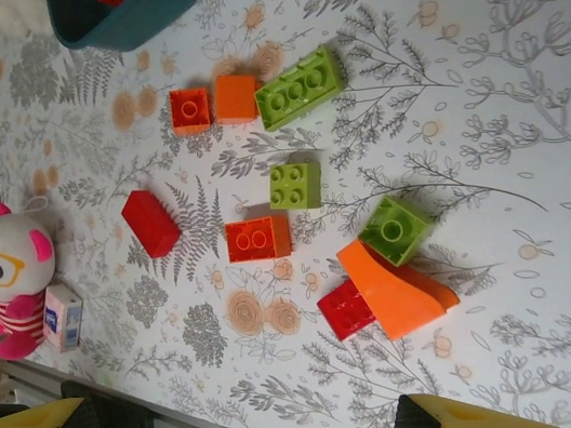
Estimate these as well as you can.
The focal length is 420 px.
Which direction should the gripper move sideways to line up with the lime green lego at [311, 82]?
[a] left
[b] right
[b]
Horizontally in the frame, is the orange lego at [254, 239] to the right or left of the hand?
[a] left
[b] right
[b]
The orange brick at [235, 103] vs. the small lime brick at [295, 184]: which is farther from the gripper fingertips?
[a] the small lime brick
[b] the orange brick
[b]
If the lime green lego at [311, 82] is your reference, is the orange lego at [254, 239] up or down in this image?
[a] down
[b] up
[a]
